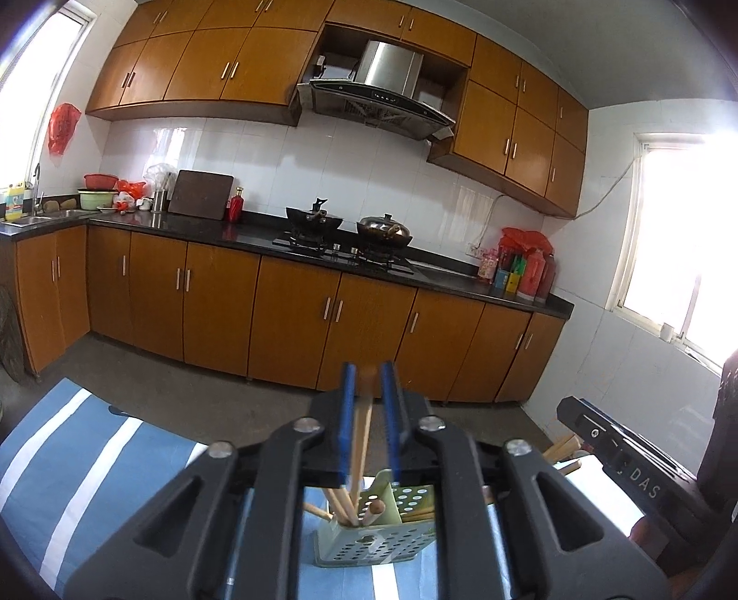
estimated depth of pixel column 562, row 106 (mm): 1290
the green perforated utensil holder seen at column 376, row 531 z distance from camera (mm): 178
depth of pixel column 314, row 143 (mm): 1532
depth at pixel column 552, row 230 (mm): 1805
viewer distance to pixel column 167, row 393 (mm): 1076
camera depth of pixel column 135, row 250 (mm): 1031
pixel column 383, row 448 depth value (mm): 1202
